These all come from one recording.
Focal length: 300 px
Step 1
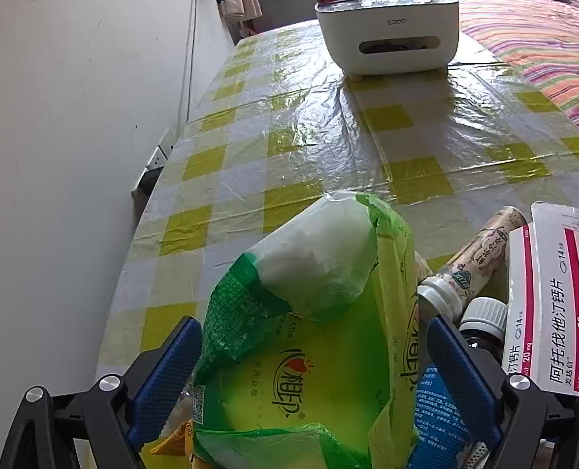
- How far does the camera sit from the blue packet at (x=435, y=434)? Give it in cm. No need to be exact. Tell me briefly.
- The camera is 10 cm from the blue packet at (x=435, y=434).
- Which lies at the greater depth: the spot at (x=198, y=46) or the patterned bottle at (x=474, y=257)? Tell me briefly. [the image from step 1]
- Probably the spot at (x=198, y=46).
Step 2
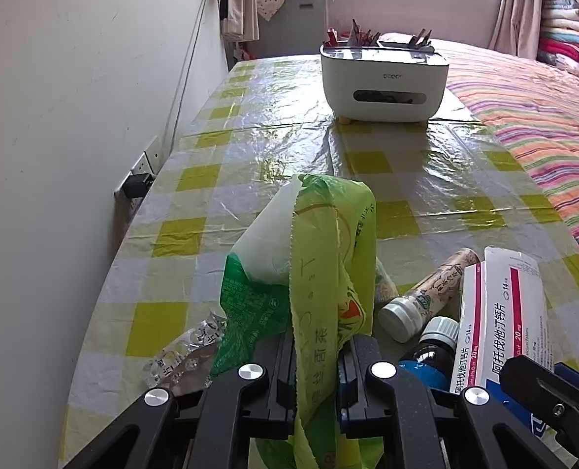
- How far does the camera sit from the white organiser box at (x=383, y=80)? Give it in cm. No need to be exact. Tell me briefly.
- The depth is 39 cm.
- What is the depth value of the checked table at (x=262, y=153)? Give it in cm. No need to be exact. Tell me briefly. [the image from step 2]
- It's about 42 cm away.
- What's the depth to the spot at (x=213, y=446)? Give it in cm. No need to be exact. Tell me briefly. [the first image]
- The camera is 10 cm from the spot at (x=213, y=446).
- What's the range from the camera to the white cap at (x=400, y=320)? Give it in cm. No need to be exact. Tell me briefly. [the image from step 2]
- I'd estimate 20 cm.
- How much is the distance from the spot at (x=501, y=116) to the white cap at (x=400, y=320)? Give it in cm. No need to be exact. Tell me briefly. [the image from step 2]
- roughly 57 cm
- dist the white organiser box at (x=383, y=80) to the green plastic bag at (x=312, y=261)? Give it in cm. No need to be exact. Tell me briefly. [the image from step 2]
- Looks like 40 cm.
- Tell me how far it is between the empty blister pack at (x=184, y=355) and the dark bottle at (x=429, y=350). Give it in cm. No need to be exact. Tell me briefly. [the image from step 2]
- About 18 cm, straight-line.
